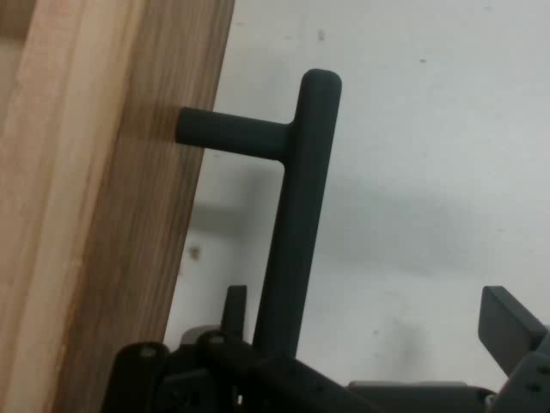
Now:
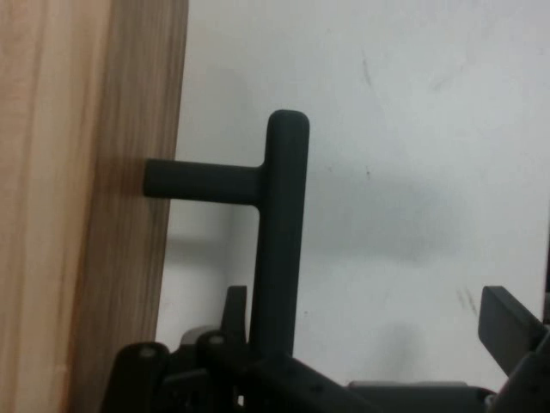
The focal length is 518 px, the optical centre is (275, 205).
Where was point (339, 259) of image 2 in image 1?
out of view
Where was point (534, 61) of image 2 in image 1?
out of view
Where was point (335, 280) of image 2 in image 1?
out of view
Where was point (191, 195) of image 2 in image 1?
moved
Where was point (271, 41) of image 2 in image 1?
[522, 47]
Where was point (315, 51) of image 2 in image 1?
out of view
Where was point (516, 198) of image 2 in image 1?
out of view
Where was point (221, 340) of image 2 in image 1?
on the gripper
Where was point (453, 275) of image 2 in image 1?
out of view
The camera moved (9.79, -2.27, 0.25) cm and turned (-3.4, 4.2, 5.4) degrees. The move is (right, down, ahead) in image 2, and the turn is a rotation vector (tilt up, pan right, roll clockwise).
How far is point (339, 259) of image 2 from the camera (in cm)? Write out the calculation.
Match in image 1: out of view, so can't triangulate
Estimated depth ≈ 25.3 cm
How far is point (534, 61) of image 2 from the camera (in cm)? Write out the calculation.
Match in image 1: out of view, so can't triangulate
Estimated depth ≈ 26.5 cm
